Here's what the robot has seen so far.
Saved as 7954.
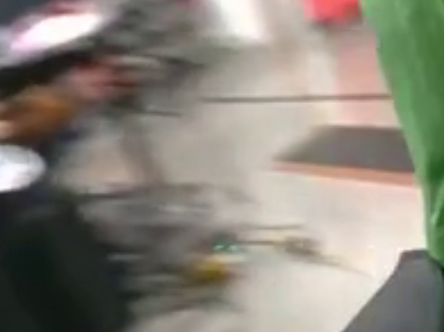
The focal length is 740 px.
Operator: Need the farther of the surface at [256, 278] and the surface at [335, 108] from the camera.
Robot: Given the surface at [256, 278] and the surface at [335, 108], the farther one from the lens is the surface at [335, 108].
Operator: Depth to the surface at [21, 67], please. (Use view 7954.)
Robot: The estimated depth of the surface at [21, 67] from the camera is 3.24 meters.
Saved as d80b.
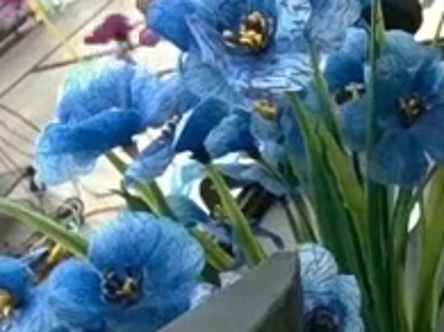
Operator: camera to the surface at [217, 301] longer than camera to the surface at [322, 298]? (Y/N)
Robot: N
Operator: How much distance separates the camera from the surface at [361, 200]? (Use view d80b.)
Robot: The surface at [361, 200] lies at roughly 0.19 meters from the camera.
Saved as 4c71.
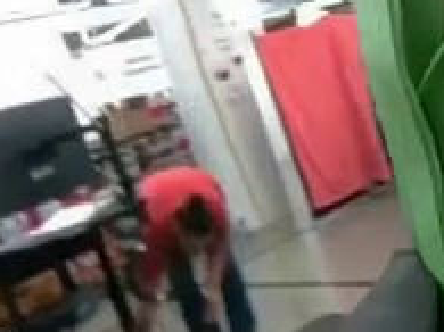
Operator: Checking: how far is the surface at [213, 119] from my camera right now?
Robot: From the lens, the surface at [213, 119] is about 5.60 meters away.
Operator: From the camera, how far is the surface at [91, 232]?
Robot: The camera depth at the surface at [91, 232] is 3.44 meters.
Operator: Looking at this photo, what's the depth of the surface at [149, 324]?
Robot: The camera is separated from the surface at [149, 324] by 3.66 meters.
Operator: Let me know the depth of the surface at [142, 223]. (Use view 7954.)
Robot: The surface at [142, 223] sits 3.54 meters from the camera.
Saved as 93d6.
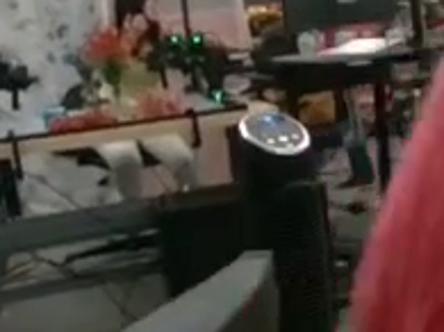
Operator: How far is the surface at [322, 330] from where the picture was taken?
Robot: Measured from the camera, the surface at [322, 330] is 1.32 meters away.
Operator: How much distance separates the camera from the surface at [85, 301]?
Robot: Seen from the camera, the surface at [85, 301] lies at a depth of 3.54 meters.
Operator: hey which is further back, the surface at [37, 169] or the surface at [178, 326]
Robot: Between the surface at [37, 169] and the surface at [178, 326], the one lying at greater depth is the surface at [37, 169].
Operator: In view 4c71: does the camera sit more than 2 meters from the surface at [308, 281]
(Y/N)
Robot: Y
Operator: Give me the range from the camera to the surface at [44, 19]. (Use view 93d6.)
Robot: The surface at [44, 19] is at a depth of 3.86 meters.
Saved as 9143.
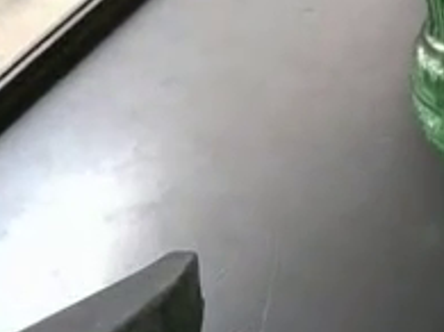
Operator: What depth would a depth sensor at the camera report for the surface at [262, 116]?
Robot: The camera is separated from the surface at [262, 116] by 0.46 meters.
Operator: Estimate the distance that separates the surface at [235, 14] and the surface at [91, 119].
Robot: Measured in 3D, the distance from the surface at [235, 14] to the surface at [91, 119] is 0.13 meters.
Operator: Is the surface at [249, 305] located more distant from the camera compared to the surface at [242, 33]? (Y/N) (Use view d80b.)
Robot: N
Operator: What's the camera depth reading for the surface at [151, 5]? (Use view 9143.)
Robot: The range from the camera to the surface at [151, 5] is 0.60 meters.
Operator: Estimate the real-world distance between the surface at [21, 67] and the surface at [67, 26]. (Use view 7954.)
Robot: Between the surface at [21, 67] and the surface at [67, 26], the distance is 0.25 meters.
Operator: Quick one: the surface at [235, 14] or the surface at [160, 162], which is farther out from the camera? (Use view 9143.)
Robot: Of the surface at [160, 162] and the surface at [235, 14], the camera is farther from the surface at [235, 14].
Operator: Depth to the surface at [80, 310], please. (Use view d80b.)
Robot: The range from the camera to the surface at [80, 310] is 0.17 meters.
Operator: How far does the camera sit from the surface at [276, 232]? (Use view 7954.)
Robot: The z-distance from the camera to the surface at [276, 232] is 3.04 meters.
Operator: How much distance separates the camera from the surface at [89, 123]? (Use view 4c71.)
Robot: The depth of the surface at [89, 123] is 3.44 meters.
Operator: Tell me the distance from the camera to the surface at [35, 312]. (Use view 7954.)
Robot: From where the picture was taken, the surface at [35, 312] is about 1.25 meters away.
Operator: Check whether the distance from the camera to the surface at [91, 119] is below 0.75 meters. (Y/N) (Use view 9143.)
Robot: Y
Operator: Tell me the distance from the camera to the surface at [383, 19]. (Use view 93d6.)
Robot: The surface at [383, 19] sits 3.27 meters from the camera.
